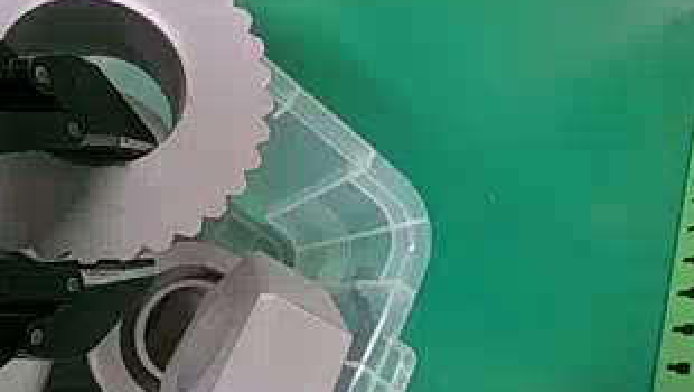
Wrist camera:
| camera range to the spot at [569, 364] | 495 mm |
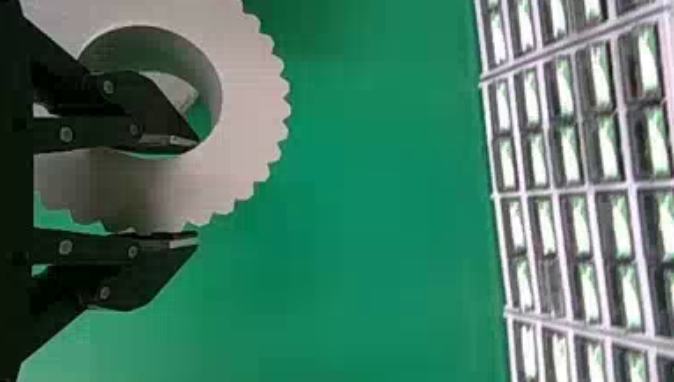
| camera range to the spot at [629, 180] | 382 mm |
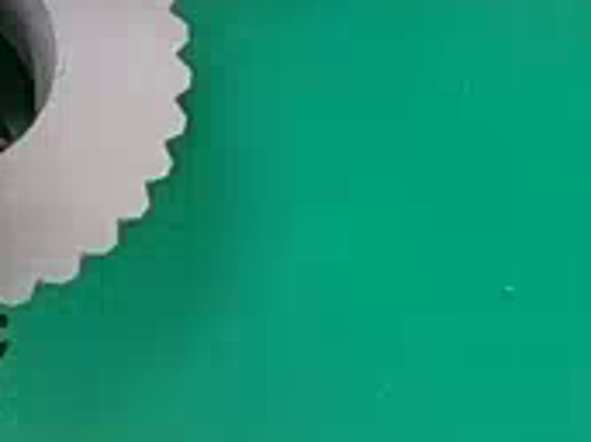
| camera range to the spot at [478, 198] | 243 mm |
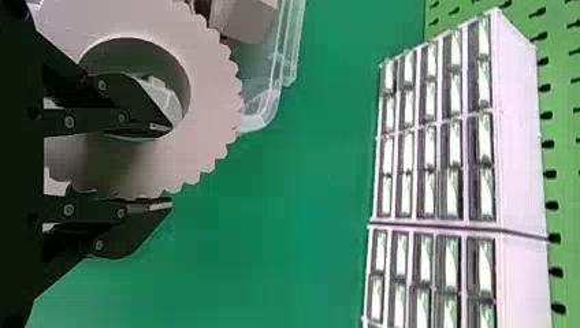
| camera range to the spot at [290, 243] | 457 mm |
